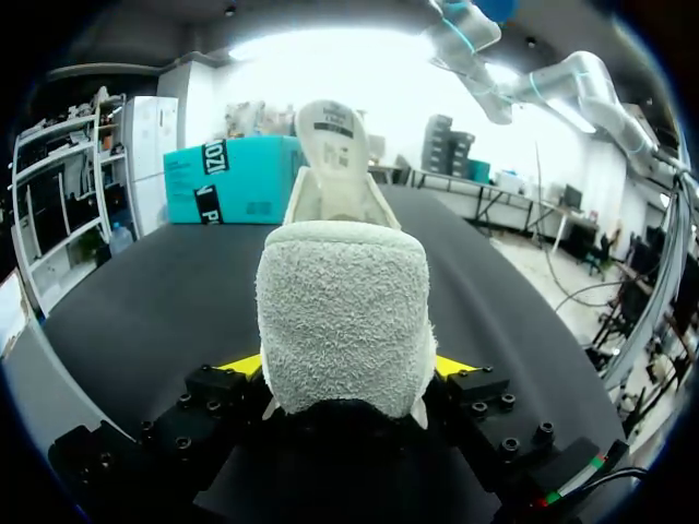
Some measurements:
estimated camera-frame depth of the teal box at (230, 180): 0.3 meters
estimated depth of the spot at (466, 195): 3.0 meters
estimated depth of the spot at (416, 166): 2.8 meters
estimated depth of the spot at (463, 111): 2.3 meters
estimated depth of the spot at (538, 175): 2.5 meters
